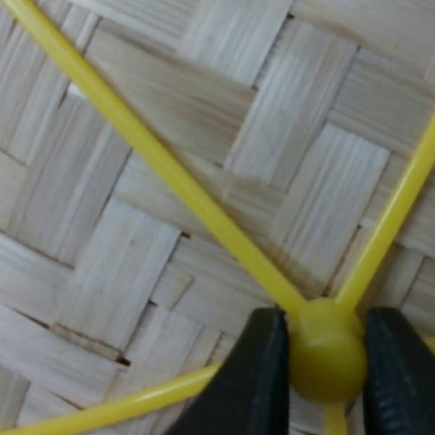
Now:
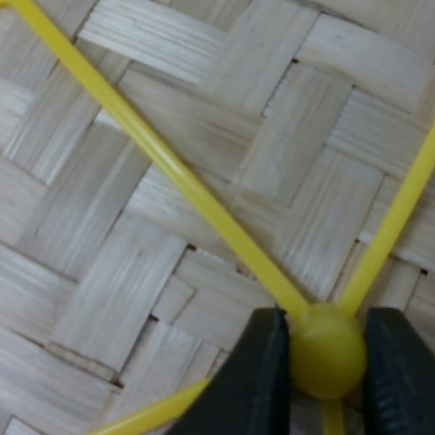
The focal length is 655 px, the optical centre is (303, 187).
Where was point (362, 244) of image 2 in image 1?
moved
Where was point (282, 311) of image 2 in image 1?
on the gripper
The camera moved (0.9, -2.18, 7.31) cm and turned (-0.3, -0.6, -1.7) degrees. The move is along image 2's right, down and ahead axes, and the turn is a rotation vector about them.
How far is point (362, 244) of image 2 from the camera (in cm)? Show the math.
Match in image 1: it moved, so can't triangulate
Estimated depth: about 11.3 cm
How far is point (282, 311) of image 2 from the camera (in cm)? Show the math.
Match in image 1: it moves with the camera, so can't triangulate
Estimated depth: about 11.3 cm
